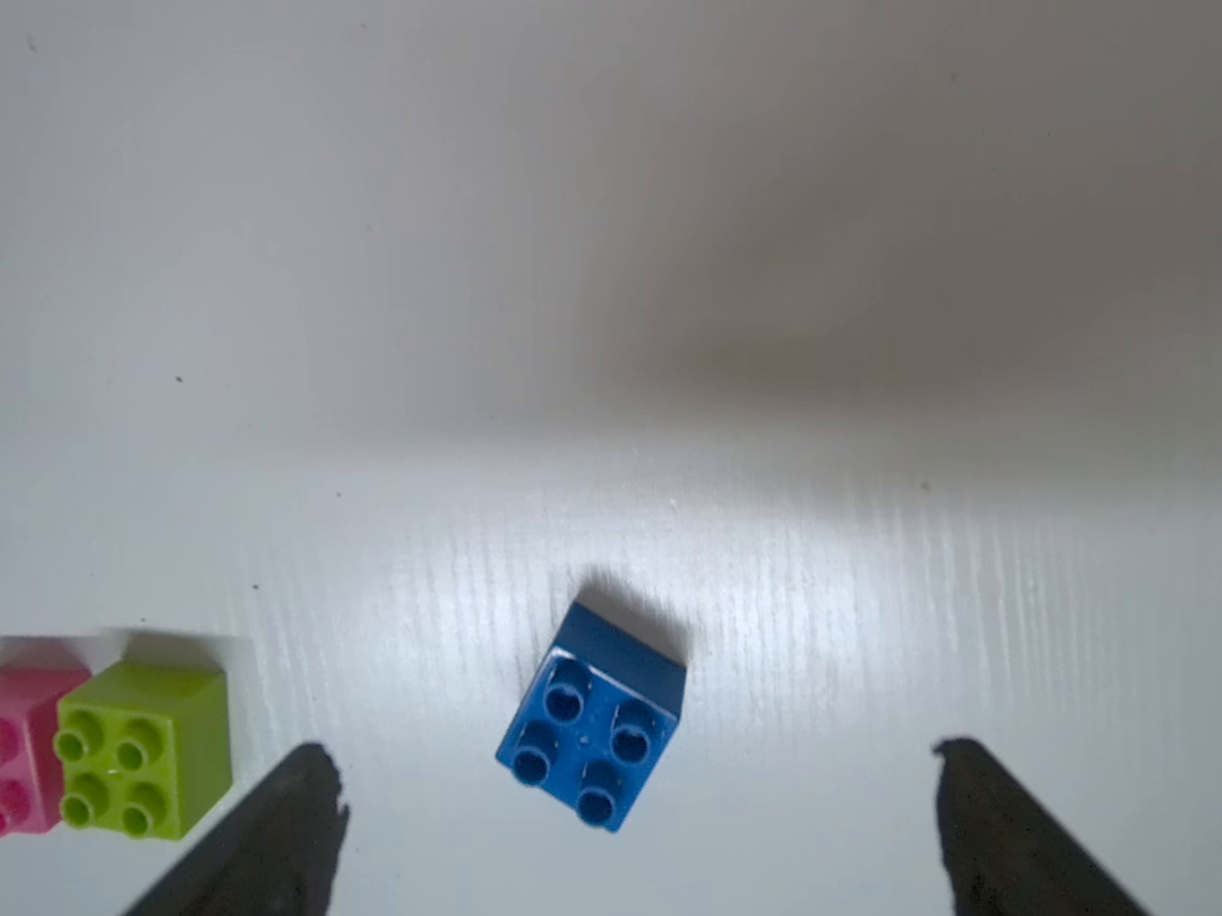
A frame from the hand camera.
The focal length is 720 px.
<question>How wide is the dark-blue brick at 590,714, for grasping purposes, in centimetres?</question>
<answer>Just about 3 cm.</answer>
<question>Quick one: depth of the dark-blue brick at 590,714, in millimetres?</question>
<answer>About 159 mm from the camera.</answer>
